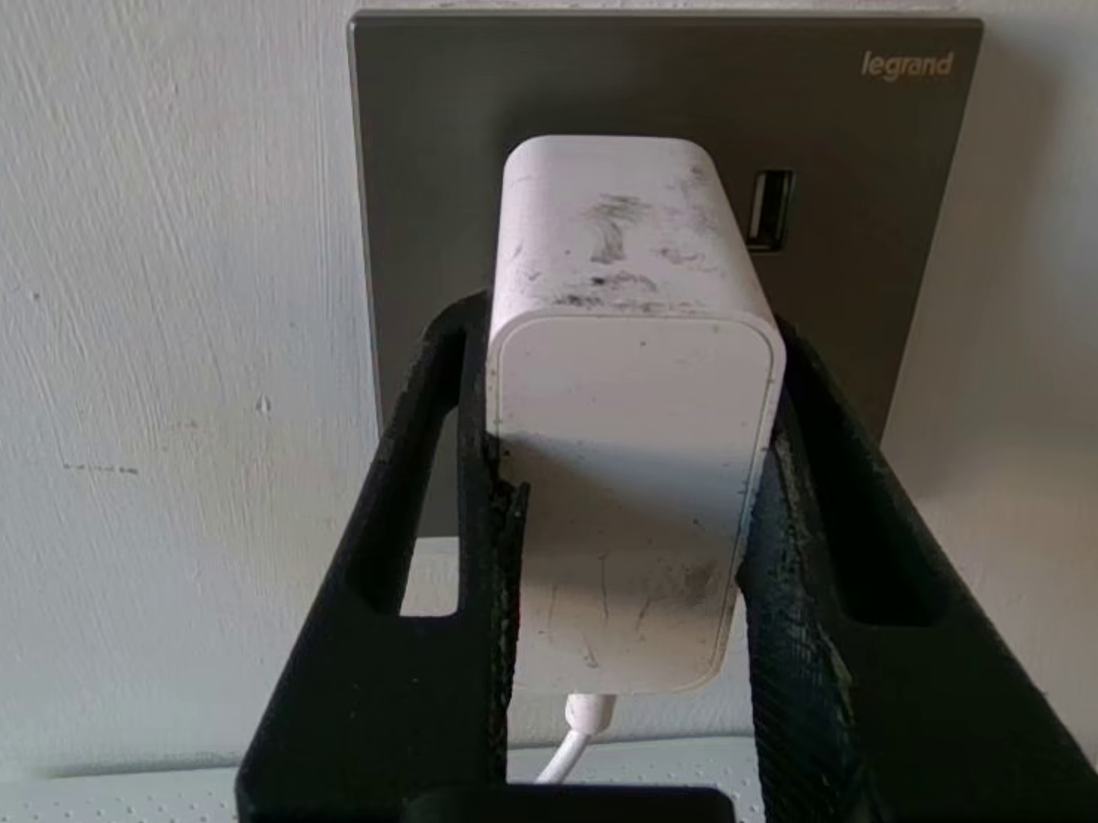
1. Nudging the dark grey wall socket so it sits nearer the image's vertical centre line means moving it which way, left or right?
left
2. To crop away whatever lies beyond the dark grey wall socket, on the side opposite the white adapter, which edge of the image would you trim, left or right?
right
